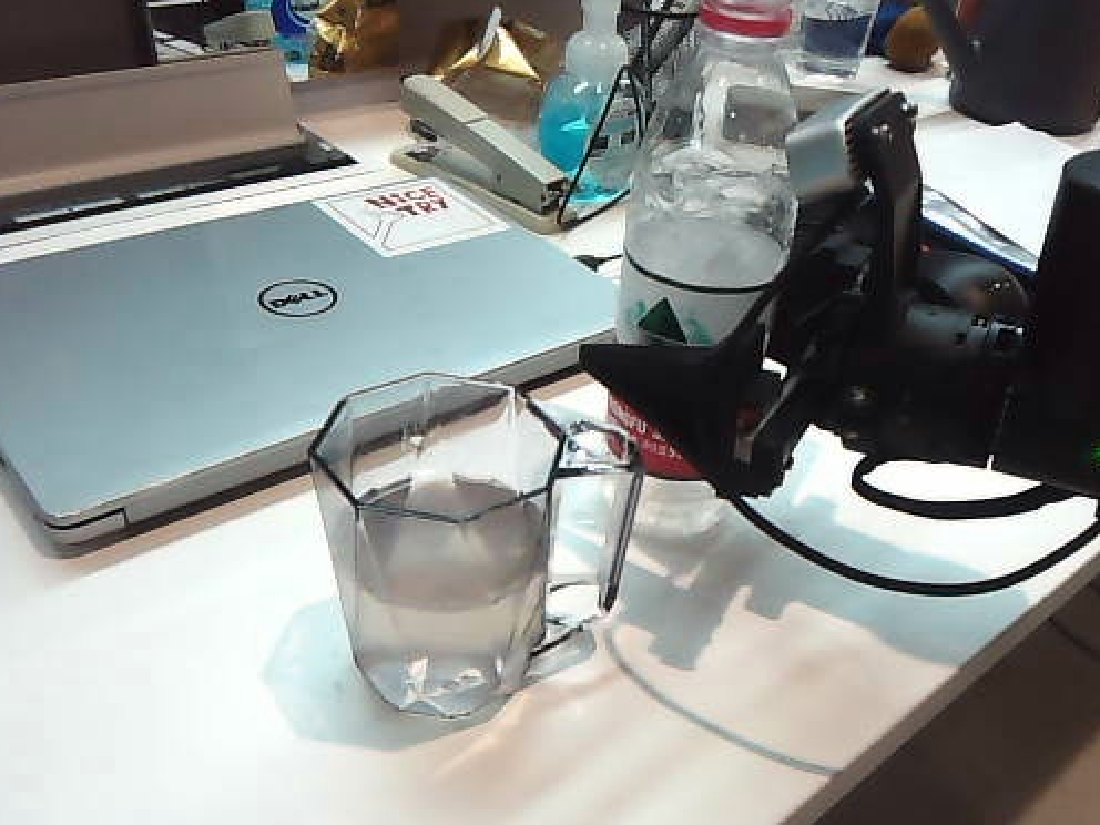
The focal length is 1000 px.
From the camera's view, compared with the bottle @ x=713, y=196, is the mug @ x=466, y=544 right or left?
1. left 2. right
1
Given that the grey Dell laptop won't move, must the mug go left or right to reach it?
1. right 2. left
2
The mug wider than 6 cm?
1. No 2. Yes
2
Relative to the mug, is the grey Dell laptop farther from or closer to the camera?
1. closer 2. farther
2
